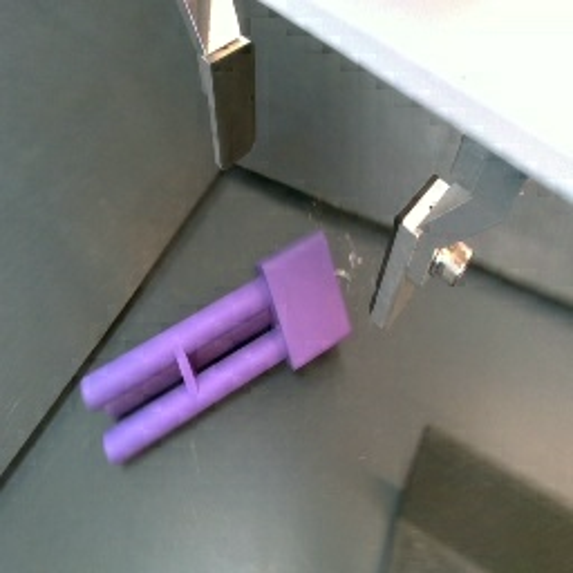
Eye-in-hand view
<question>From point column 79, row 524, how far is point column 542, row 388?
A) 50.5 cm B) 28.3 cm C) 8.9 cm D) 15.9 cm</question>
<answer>B</answer>
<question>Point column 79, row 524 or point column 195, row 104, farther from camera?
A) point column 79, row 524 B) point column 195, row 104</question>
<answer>B</answer>
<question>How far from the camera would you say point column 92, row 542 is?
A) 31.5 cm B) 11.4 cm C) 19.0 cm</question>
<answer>C</answer>
